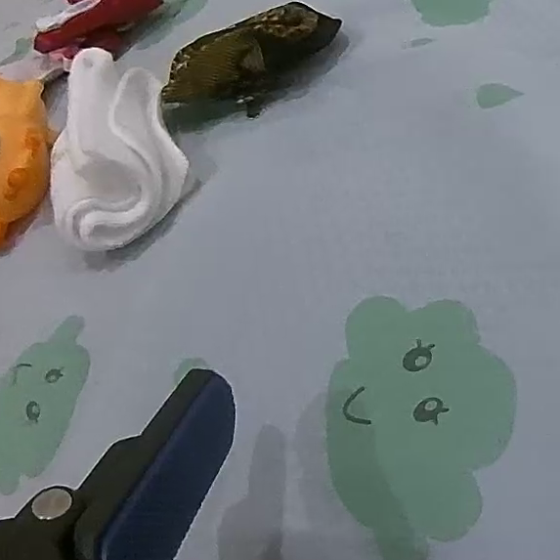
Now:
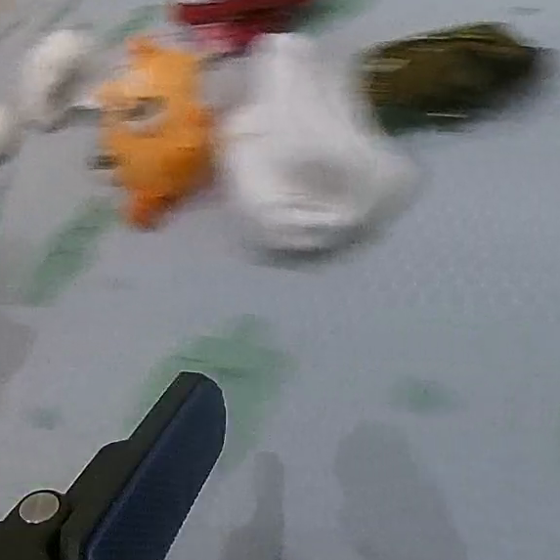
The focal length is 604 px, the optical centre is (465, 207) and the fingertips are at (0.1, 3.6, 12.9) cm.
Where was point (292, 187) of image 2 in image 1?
[92, 193]
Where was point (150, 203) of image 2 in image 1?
[0, 228]
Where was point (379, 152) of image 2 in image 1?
[163, 149]
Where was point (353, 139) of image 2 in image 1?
[142, 139]
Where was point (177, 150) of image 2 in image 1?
[13, 174]
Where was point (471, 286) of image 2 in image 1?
[245, 266]
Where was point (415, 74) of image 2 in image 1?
[202, 67]
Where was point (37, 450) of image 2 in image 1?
out of view
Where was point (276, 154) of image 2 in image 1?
[77, 166]
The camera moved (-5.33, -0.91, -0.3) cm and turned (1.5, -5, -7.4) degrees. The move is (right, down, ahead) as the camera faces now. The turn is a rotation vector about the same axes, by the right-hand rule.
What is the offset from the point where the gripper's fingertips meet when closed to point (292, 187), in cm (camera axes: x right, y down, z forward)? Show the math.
Same point in image 1: (92, 193)
Lens distortion: too large to triangulate
Estimated depth ≈ 18.7 cm
Right of the camera = (x − centre x) × depth ÷ focal length = (292 − 465) × 18.7 ÷ 604 = -5.4 cm
Down from the camera = (y − centre y) × depth ÷ focal length = (187 − 207) × 18.7 ÷ 604 = -0.6 cm
Offset = (right, down, depth) − fingertips = (-5.4, -0.6, 18.7) − (0.1, 3.6, 12.9) = (-5.5, -4.2, 5.8) cm
Would the fingertips close on that exact spot? no
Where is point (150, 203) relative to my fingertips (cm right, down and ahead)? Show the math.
Same point in image 1: (0, 228)
Lens distortion: too large to triangulate
Estimated depth ≈ 22.4 cm
Right of the camera ≈ -13.0 cm
Down from the camera ≈ -0.1 cm
Offset = (right, down, depth) − fingertips = (-13.0, -0.1, 22.4) − (0.1, 3.6, 12.9) = (-13.1, -3.7, 9.5) cm
Would the fingertips close on that exact spot? no
